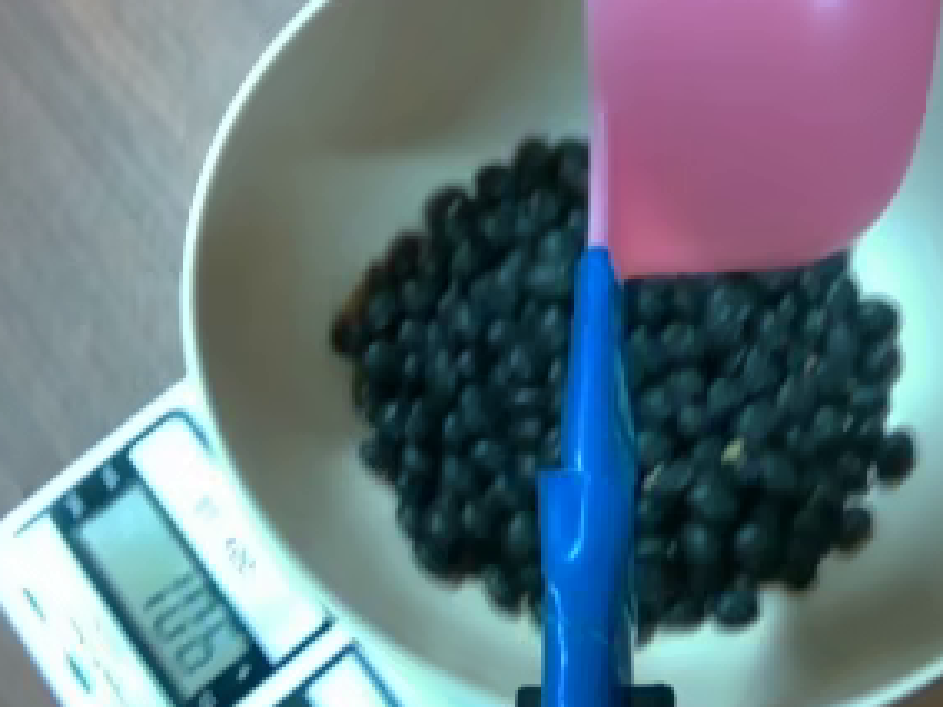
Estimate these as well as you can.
Prompt: Find the distance between the bowl and the camera. Give it in millimetres. Format: JSON
Response: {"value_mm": 232}

Prompt: Before I do anything, I need to know how wide the display @ column 167, row 602 is. Give it in millimetres. Format: JSON
Response: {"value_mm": 21}

Prompt: What is the longest measurement of the display @ column 167, row 602? Give it in millimetres. Format: JSON
Response: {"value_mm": 49}

